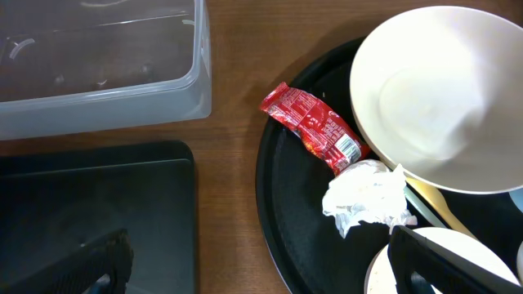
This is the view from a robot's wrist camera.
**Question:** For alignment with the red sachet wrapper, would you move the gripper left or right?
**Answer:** right

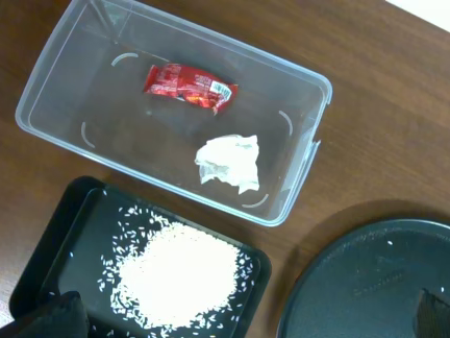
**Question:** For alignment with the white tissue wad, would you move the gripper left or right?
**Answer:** left

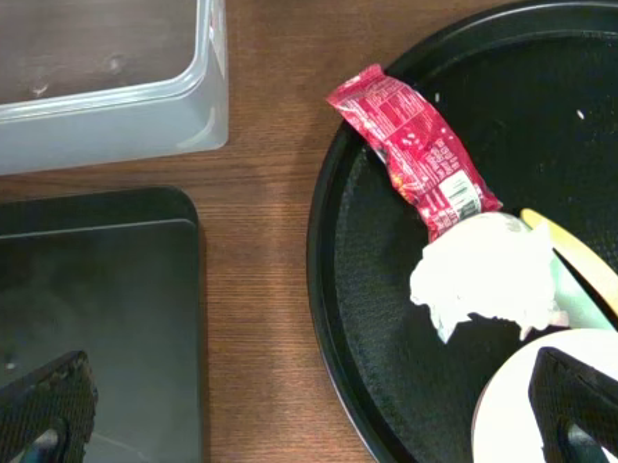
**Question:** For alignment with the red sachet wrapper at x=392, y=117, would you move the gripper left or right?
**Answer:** right

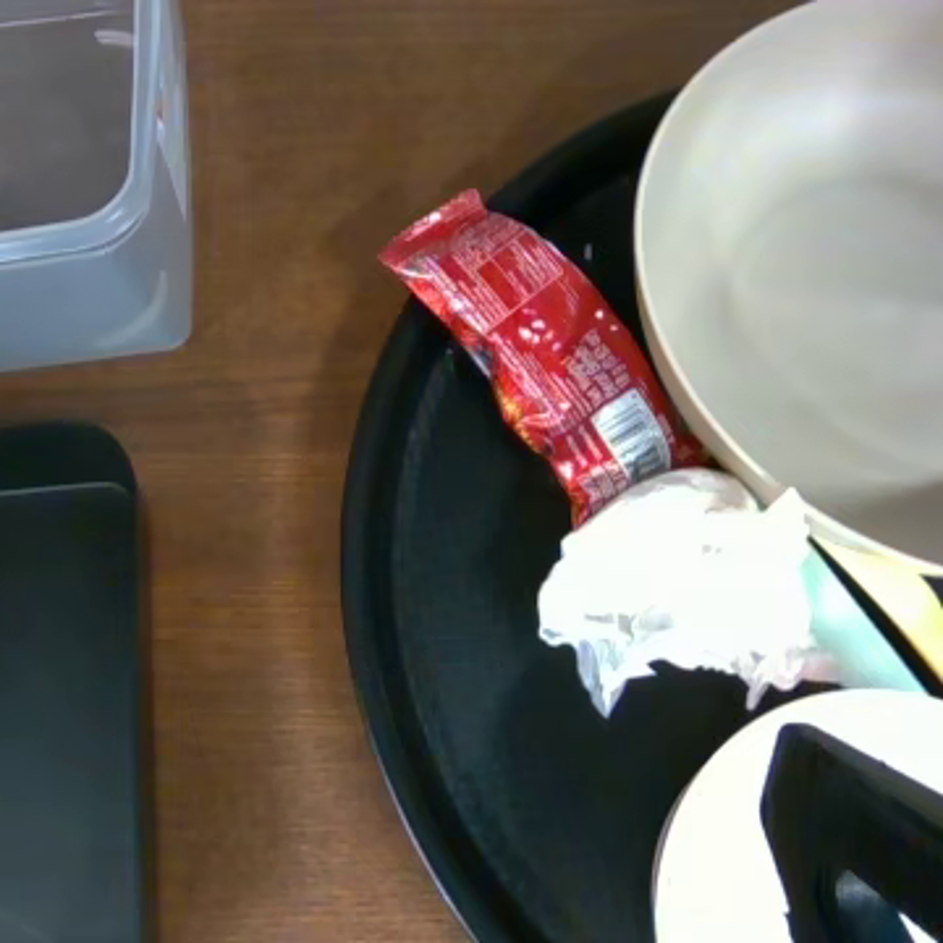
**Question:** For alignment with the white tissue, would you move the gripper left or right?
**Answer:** right

